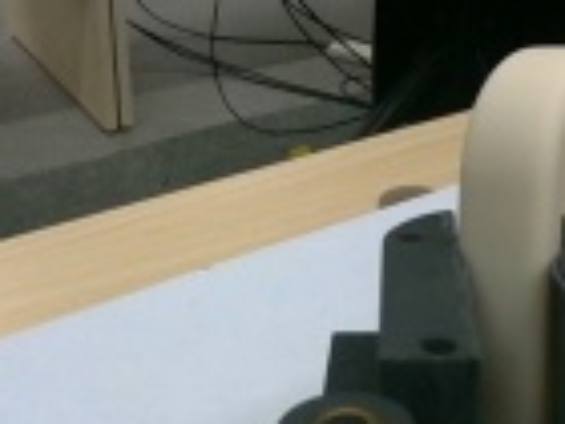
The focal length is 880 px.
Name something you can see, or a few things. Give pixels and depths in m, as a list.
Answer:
- beige phone case (514, 252): 0.095 m

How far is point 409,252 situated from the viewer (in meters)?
0.105

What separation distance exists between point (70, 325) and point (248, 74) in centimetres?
154.8

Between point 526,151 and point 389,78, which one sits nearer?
point 526,151

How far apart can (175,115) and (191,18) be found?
195 millimetres

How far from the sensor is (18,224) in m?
1.494

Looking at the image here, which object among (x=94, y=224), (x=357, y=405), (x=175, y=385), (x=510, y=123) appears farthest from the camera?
(x=94, y=224)

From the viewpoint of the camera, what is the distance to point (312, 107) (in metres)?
1.825

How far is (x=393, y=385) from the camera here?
0.079m

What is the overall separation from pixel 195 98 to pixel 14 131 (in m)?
0.349

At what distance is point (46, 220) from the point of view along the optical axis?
1.509m

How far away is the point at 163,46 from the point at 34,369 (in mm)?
1697

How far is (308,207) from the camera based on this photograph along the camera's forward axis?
20.44 inches

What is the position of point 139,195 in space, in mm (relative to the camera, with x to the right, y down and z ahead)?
(-237, -27, 1564)

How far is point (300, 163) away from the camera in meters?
0.562

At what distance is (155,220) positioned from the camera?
50.6 cm

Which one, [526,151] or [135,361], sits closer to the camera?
[526,151]

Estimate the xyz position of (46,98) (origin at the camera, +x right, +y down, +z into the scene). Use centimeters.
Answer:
(-45.2, -22.2, 182.3)
